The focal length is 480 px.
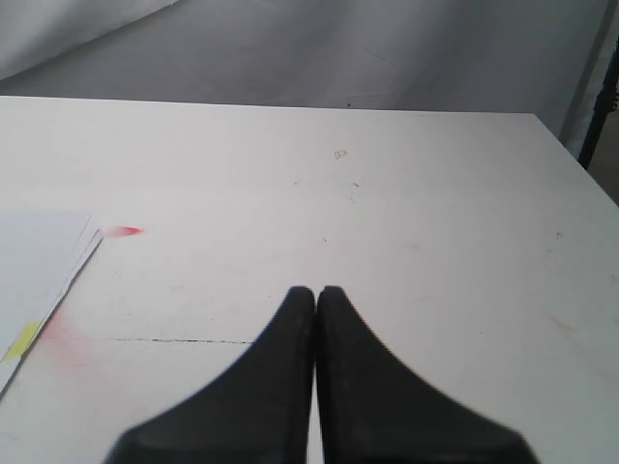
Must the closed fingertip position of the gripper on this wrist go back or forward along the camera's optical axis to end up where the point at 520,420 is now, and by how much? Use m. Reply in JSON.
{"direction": "forward", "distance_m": 0.168}

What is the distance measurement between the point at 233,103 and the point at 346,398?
88.3cm

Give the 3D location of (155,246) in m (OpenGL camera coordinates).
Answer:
(-0.129, -0.029, -0.402)

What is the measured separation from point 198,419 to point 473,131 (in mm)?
598

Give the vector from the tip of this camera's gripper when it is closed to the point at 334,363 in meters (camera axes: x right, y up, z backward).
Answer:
(0.003, 0.008, 0.040)

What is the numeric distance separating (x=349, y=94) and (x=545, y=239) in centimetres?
53.3

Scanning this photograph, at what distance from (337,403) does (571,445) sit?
0.908 ft

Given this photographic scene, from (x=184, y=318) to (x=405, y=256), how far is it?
0.186m

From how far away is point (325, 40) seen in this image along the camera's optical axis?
83.5 cm

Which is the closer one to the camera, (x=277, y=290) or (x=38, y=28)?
(x=277, y=290)

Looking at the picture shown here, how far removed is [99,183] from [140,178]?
0.127 feet

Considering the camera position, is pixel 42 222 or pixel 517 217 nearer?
pixel 42 222

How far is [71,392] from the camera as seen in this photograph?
291 millimetres

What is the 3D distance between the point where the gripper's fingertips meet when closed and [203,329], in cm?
23.1

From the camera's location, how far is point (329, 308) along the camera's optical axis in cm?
10.2

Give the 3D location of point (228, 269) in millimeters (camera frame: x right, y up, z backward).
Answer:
(-64, -46, -383)

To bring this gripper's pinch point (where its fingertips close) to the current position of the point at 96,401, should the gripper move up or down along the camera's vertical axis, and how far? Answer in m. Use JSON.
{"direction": "down", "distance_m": 0.079}

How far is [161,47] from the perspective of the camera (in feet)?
2.794

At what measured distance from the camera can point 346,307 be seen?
0.103 m

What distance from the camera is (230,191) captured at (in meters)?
0.473

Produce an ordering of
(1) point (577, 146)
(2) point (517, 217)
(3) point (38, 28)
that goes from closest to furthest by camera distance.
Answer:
(2) point (517, 217) < (3) point (38, 28) < (1) point (577, 146)

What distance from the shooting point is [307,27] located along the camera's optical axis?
32.48 inches

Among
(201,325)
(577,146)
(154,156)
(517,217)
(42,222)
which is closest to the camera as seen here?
(201,325)

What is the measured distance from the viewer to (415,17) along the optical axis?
2.646 feet

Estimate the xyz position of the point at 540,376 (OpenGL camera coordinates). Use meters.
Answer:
(0.151, -0.107, -0.313)

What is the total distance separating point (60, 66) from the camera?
87.6 centimetres

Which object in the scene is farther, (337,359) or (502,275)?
(502,275)
